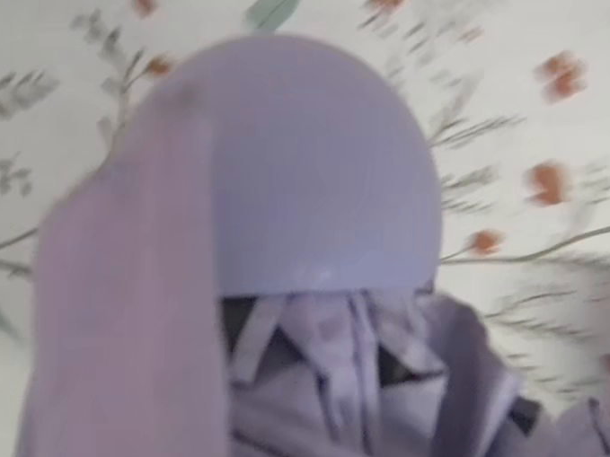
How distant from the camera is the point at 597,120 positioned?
0.722 feet

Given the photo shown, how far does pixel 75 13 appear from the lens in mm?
214

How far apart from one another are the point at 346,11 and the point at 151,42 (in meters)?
0.067

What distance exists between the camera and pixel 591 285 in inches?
8.05

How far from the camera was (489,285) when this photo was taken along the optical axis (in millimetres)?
202

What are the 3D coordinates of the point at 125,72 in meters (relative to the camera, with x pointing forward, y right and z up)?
(0.210, -0.059, 0.047)

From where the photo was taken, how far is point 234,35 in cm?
21.7

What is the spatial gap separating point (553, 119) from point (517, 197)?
0.031 metres

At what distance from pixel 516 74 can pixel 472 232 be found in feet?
0.188

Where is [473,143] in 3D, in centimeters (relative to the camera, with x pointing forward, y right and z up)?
(21.4, 5.8, 2.6)

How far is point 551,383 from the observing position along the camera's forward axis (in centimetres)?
19.5

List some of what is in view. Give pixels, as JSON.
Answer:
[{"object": "hard domed cap", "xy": [313, 165]}]

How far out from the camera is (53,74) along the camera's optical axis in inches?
8.21

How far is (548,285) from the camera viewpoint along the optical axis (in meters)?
0.203
